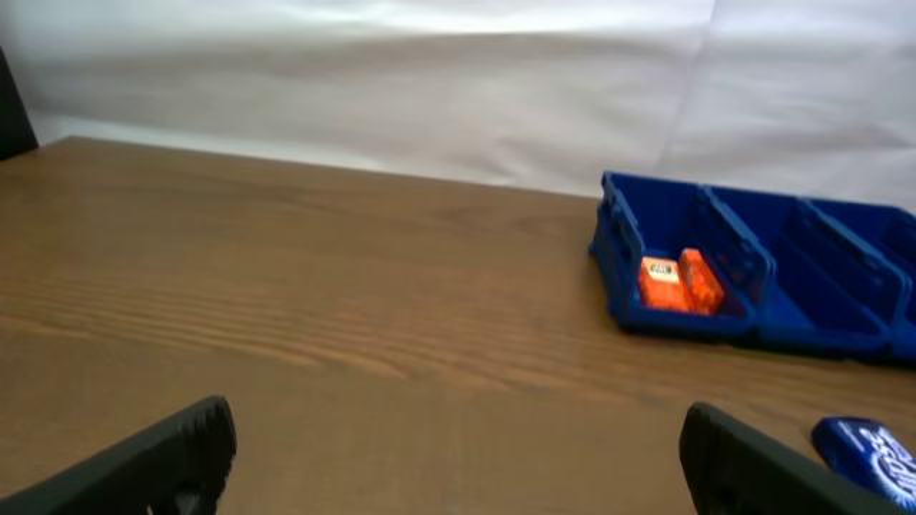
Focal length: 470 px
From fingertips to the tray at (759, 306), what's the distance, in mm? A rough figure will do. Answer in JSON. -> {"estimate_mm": 345}
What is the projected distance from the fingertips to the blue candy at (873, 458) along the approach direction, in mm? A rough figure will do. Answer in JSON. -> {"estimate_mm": 132}
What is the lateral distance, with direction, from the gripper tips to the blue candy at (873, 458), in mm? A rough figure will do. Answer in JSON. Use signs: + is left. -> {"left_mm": -239}
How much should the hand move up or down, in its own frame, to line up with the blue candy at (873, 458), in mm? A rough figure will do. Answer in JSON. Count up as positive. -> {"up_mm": -149}
